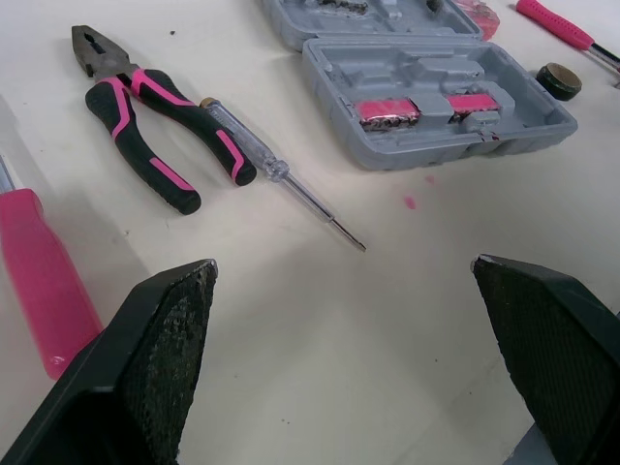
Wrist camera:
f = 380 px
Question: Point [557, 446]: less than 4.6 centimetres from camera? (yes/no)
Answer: no

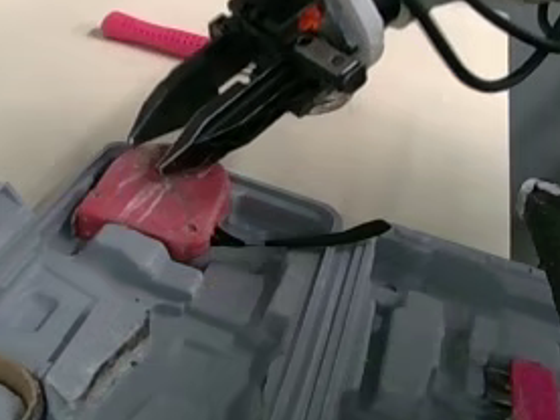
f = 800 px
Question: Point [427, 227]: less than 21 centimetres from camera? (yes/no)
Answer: no

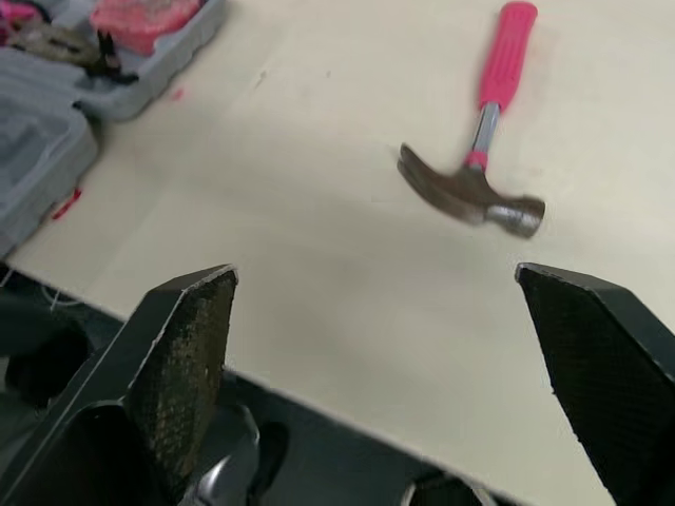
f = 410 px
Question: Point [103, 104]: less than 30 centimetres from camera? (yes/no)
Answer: yes

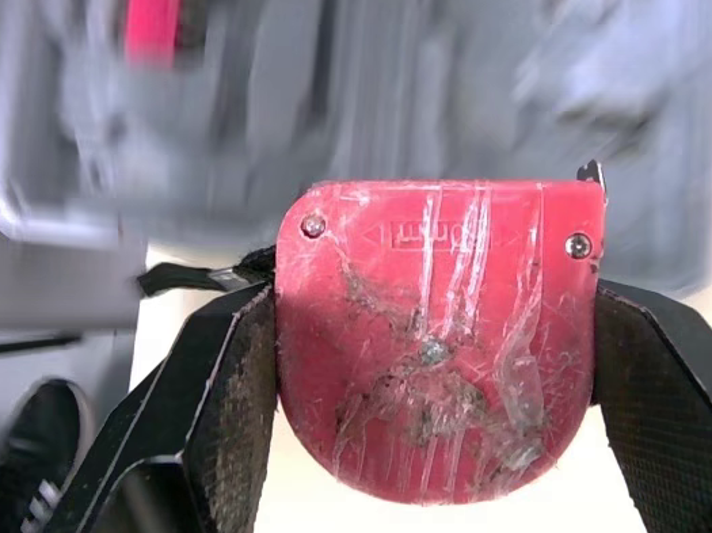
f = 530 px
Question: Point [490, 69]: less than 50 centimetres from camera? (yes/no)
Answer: yes

